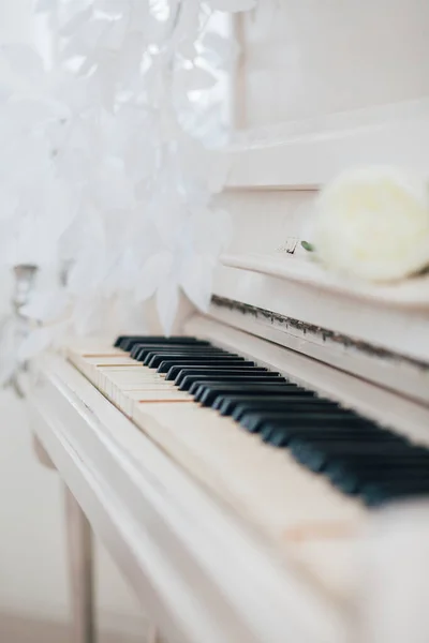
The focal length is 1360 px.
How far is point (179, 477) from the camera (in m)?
0.938
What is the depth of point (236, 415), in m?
1.022
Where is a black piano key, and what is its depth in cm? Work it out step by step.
Pixel: (350, 452)
Edges: (291, 451), (426, 457)
Apparent span = √((426 - 291)² + (457 - 451)²) = 135 px
Real span ≈ 9.0 cm
Depth = focal length · real span / apparent span = 1360 · 9.0 / 135 = 90.7 cm
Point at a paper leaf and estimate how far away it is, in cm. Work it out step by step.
Pixel: (167, 304)
Edges: (166, 334), (168, 279)
Apparent span = √((168 - 166)² + (334 - 279)²) = 55 px
Real span ≈ 5.8 cm
Depth = focal length · real span / apparent span = 1360 · 5.8 / 55 = 143.4 cm
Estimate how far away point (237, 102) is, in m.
1.452
